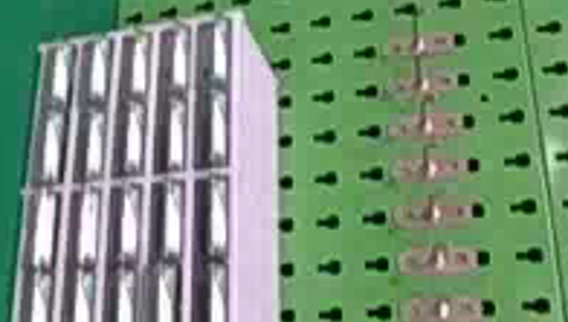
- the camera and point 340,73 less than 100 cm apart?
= yes
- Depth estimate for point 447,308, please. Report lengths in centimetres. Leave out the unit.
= 61.3
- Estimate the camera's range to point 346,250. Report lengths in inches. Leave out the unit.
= 25.9
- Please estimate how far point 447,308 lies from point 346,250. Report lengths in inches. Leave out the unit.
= 4.6
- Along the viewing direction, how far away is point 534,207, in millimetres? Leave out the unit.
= 639
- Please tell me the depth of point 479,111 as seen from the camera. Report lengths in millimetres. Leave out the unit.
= 680
